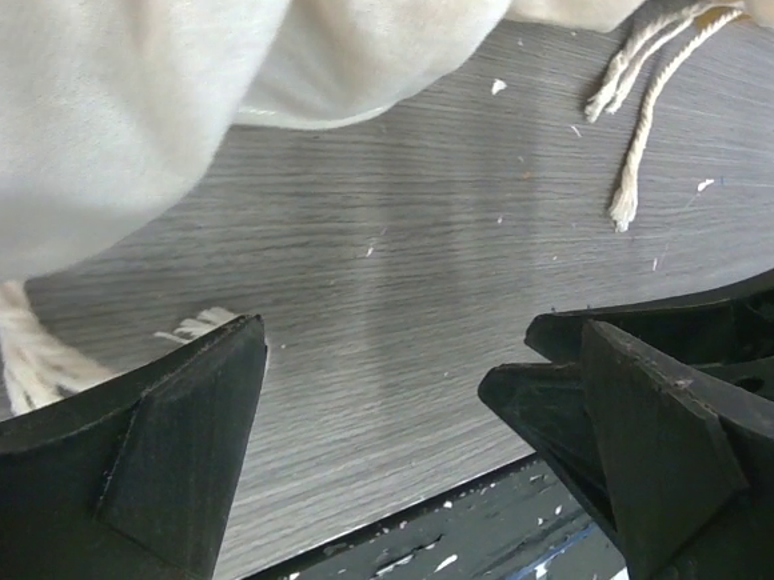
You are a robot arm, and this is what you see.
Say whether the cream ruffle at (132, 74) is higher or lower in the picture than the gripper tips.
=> higher
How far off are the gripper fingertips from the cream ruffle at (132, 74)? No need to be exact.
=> about 90 mm
